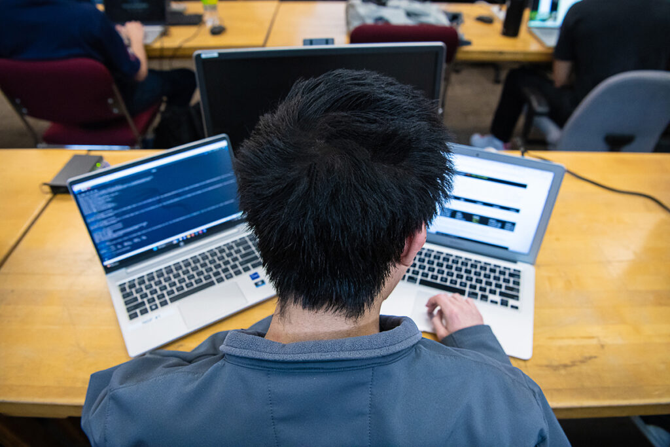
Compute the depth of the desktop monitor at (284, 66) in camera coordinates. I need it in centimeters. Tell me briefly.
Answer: 92.7cm from the camera.
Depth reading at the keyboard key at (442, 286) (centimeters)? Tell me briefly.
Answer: Somewhere near 85.5cm.
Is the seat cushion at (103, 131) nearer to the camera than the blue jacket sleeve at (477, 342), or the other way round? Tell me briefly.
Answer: The blue jacket sleeve is nearer the lens.
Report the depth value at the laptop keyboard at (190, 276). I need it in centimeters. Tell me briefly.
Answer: Maybe 85.6cm.
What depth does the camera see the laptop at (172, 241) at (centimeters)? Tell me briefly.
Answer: The camera is 88.3cm from the laptop at (172, 241).
